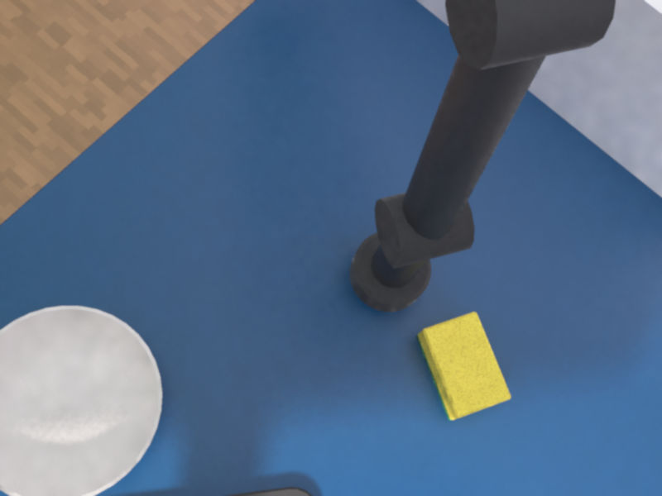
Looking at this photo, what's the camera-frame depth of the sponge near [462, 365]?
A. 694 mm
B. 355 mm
A.
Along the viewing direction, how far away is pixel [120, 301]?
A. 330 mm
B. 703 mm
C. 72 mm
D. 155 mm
B.
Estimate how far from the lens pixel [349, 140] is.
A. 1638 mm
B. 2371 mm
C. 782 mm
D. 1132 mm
C.
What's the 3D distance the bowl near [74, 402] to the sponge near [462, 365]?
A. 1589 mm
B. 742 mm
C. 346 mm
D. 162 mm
C.
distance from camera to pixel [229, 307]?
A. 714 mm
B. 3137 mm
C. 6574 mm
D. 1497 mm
A.
